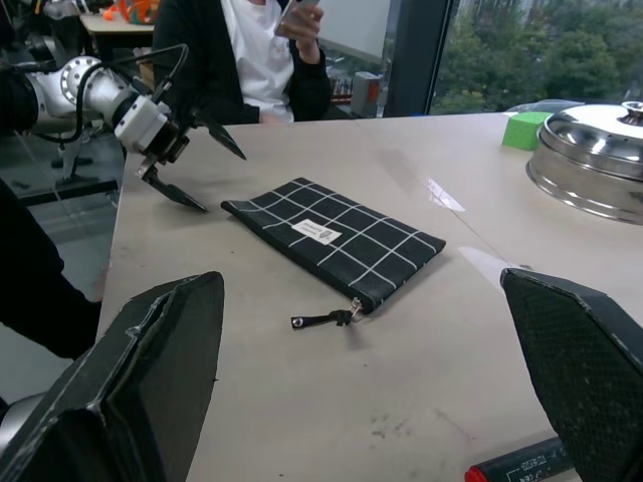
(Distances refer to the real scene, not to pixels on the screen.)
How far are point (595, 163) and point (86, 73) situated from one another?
22.73 inches

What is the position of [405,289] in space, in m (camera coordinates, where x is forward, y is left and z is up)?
(0.345, -0.078, -0.042)

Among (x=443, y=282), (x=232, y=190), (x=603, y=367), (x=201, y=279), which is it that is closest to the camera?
(x=603, y=367)

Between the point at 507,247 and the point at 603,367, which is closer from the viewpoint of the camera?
the point at 603,367

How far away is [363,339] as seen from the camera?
0.973 feet

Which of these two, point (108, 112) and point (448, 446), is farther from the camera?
point (108, 112)

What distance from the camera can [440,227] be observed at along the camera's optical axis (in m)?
0.438

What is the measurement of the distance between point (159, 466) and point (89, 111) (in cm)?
45.0

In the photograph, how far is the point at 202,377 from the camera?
83 millimetres

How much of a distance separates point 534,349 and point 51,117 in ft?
1.640

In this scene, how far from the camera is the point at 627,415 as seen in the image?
2.40 inches

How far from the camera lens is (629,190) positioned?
0.455m

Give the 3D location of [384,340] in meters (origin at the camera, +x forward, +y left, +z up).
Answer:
(0.296, -0.051, -0.074)

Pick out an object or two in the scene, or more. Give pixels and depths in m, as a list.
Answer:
- person (251,51): 0.951 m

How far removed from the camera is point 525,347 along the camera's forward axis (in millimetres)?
91

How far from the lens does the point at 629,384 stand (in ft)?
0.199

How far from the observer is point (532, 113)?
0.688 meters
